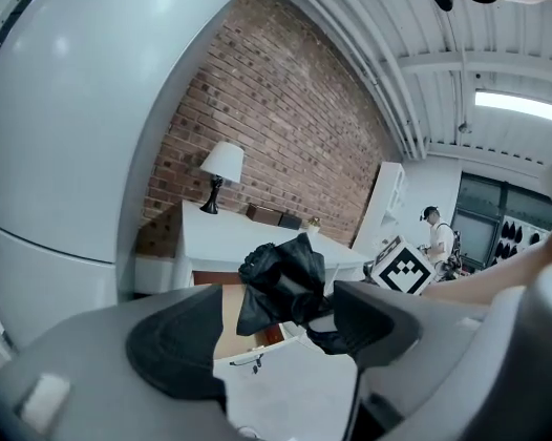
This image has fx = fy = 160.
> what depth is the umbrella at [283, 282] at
In camera coordinates, the umbrella at [283, 282] has a depth of 20.2 cm.
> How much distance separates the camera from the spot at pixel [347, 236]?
The estimated depth of the spot at pixel [347, 236] from the camera is 203.1 cm.
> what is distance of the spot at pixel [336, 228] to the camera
Measured from the camera, the spot at pixel [336, 228] is 178.6 cm away.
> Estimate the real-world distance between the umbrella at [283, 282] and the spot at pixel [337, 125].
In the real scene, the umbrella at [283, 282] and the spot at pixel [337, 125] are separated by 156.0 cm, point to point.
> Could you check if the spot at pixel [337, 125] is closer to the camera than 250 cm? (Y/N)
Y
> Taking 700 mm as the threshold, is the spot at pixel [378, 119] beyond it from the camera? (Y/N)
Y
